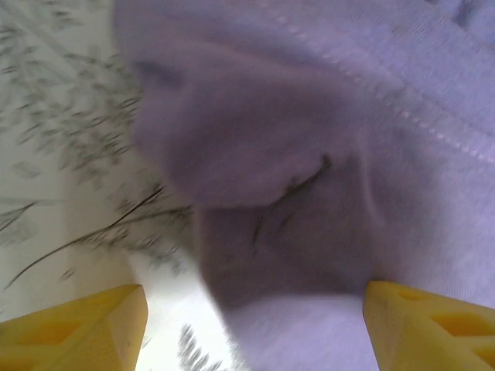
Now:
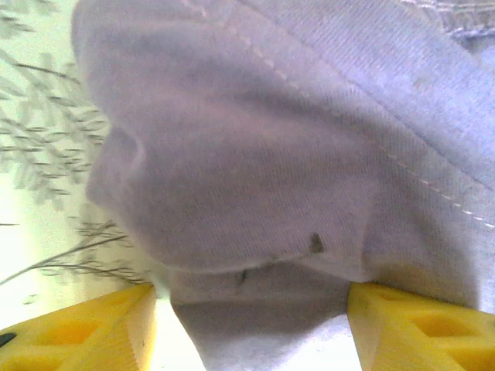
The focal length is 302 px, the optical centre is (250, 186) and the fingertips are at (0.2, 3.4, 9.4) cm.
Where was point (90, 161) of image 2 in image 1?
[128, 143]
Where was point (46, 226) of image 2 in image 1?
[85, 204]
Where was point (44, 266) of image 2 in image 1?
[81, 242]
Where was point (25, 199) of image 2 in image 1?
[67, 178]
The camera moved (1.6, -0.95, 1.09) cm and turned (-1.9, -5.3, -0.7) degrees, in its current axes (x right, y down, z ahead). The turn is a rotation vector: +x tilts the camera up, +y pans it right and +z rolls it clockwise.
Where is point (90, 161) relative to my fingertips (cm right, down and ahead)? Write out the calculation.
Match in image 1: (128, 143)
Lens distortion: small
Corrected for the turn = (128, 143) rotated by (1.9, 5.3, 0.7) degrees = (159, 133)
Shift in x = 159 - 90 = 69 px
Pixels from centre = 159 - 250 = -91 px
Depth = (focal length * move right - pixels from centre * move ahead) / shift = (302 * 1.6 - (-91) * 1.09) / 69 = (483.2 - (-99.19)) / 69 = 582.39 / 69 = 8.4 cm
Right of the camera = (x - centre x) * depth / focal length = (90 - 250) * 8.4 / 302 = -4.5 cm
Down from the camera = (y - centre y) * depth / focal length = (161 - 186) * 8.4 / 302 = -0.7 cm
From the fingertips = (right, down, depth) - fingertips = (-4.5, -0.7, 8.4) - (0.2, 3.4, 9.4) = (-4.7, -4.1, -1.0) cm
Between the fingers? no
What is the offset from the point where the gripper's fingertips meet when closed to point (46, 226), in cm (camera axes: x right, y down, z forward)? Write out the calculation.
Match in image 1: (85, 204)
Lens distortion: small
Corrected for the turn = (85, 204) rotated by (1.9, 5.3, 0.7) degrees = (120, 192)
Shift in x = 120 - 46 = 74 px
Pixels from centre = 120 - 250 = -130 px
Depth = (focal length * move right - pixels from centre * move ahead) / shift = (302 * 1.6 - (-130) * 1.09) / 74 = (483.2 - (-141.7)) / 74 = 624.9 / 74 = 8.4 cm
Right of the camera = (x - centre x) * depth / focal length = (46 - 250) * 8.4 / 302 = -5.7 cm
Down from the camera = (y - centre y) * depth / focal length = (226 - 186) * 8.4 / 302 = 1.1 cm
From the fingertips = (right, down, depth) - fingertips = (-5.7, 1.1, 8.4) - (0.2, 3.4, 9.4) = (-5.9, -2.3, -1.0) cm
Between the fingers? no
